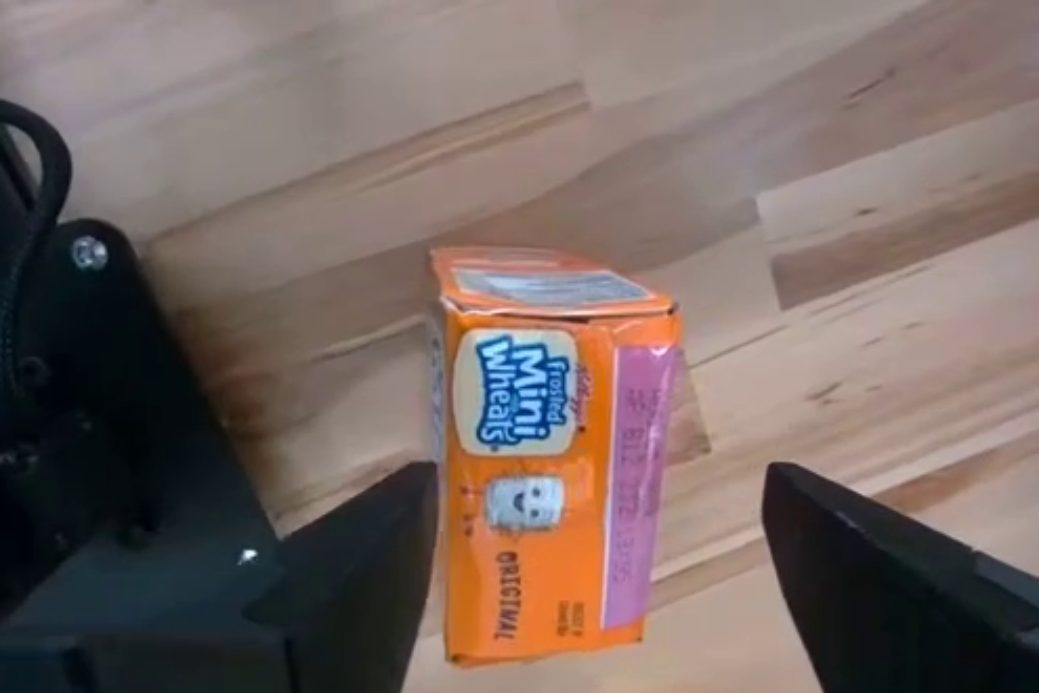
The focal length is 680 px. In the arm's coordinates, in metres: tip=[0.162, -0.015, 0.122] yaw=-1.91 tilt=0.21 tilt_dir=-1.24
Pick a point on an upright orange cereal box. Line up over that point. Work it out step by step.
Upright orange cereal box: at (542, 448)
Spot straight below the gripper: (593, 470)
Offset right in the image ≈ -0.009 m
Offset up in the image ≈ 0.005 m
Image right, in the arm's axes = (cos(yaw), sin(yaw)) = (cos(-1.91), sin(-1.91)) = (-0.333, -0.943)
Image up, in the arm's axes = (-sin(yaw), cos(yaw)) = (0.943, -0.333)
Move = offset right · image right + offset up · image up = -0.009 · (-0.333, -0.943) + 0.005 · (0.943, -0.333) = (0.008, 0.007) m
New position = tip + move = (0.162, -0.015) + (0.008, 0.007) = (0.170, -0.008) m
Distance to move = √(0.008² + 0.007²) = 0.011 m
Lined up already (within 0.02 m)? 0.011 < 0.02, so yes
